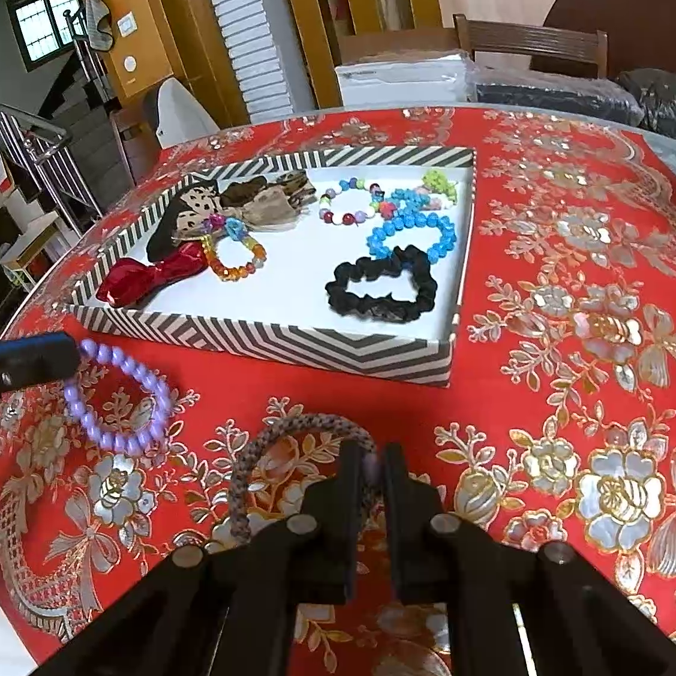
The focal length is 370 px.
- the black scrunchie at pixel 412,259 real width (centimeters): 6
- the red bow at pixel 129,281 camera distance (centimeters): 25
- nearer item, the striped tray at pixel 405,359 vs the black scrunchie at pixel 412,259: striped tray
